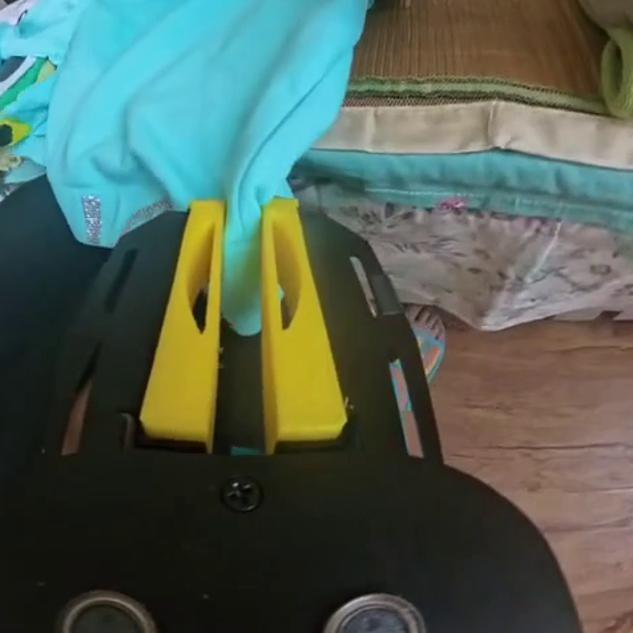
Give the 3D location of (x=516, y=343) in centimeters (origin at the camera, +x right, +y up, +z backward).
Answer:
(41.6, -7.8, -74.5)

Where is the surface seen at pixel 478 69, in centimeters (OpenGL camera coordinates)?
(13.1, 17.0, -22.5)

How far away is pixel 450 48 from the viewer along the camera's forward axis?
0.236 m

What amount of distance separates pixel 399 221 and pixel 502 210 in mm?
90

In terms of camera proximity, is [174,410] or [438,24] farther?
[438,24]

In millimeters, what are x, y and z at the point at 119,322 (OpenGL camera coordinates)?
(-42, -3, -74)

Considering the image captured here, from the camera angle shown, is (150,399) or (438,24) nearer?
(150,399)

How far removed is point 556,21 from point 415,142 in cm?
19.1

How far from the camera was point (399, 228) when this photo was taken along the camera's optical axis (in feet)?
1.085

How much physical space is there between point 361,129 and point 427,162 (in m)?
0.053

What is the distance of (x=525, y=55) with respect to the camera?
21.8 centimetres

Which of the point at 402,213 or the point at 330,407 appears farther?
the point at 402,213

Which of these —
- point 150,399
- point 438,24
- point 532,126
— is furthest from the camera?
point 438,24

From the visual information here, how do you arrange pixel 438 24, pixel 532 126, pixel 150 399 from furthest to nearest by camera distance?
pixel 438 24, pixel 532 126, pixel 150 399

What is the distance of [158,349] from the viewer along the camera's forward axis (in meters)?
0.072

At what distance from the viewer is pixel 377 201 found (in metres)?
0.292

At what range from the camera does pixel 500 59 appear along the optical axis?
0.730ft

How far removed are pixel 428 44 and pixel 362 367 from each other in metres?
0.290

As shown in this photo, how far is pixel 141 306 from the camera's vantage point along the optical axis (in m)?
0.077

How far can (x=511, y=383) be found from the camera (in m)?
0.730

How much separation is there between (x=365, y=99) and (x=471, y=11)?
0.481ft

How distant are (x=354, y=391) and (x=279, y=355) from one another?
1.6cm

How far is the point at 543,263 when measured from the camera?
31.5cm
